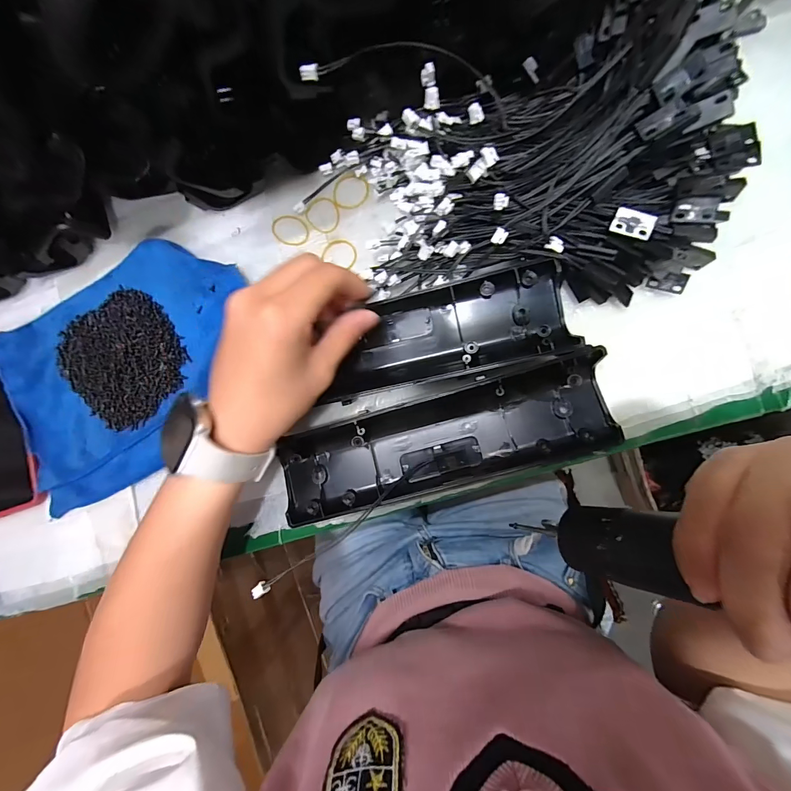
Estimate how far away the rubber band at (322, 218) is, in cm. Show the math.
Edges: (313, 202), (333, 231)
Real span ≈ 2.9 cm
Apparent span = sqrt((333 - 313)^2 + (231 - 202)^2) = 35 px
Focal length ≈ 370 px
Distance from the camera = focal length * real span / apparent span = 370 * 2.9 / 35 = 30.7 cm
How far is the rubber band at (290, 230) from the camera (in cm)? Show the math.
Edges: (271, 230), (310, 230)
Real span ≈ 3.3 cm
Apparent span = 310 - 271 = 39 px
Distance from the camera = focal length * real span / apparent span = 370 * 3.3 / 39 = 31.3 cm
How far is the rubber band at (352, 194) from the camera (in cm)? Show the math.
Edges: (332, 192), (370, 192)
Real span ≈ 3.2 cm
Apparent span = 370 - 332 = 38 px
Distance from the camera = focal length * real span / apparent span = 370 * 3.2 / 38 = 31.2 cm
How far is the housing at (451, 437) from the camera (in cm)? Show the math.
Edges: (284, 481), (603, 397)
Real span ≈ 24.0 cm
Apparent span = sqrt((603 - 284)^2 + (481 - 397)^2) = 330 px
Distance from the camera = focal length * real span / apparent span = 370 * 24.0 / 330 = 26.9 cm
